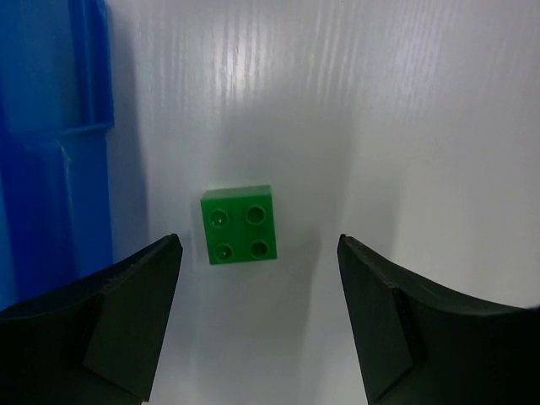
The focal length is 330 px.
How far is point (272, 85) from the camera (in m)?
0.15
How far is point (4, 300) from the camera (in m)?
0.10
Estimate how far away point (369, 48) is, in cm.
14.6
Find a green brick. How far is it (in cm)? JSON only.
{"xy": [237, 214], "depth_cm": 14.5}
